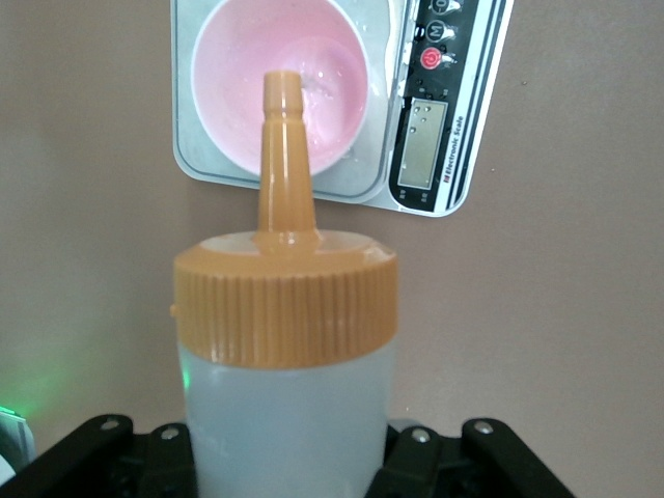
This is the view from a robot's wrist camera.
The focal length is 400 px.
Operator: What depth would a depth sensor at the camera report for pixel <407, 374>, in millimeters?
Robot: 334
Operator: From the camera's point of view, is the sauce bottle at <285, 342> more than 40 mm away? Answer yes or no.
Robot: Yes
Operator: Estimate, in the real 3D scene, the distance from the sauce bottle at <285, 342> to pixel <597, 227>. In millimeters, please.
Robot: 272
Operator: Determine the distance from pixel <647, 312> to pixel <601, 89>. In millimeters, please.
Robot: 157
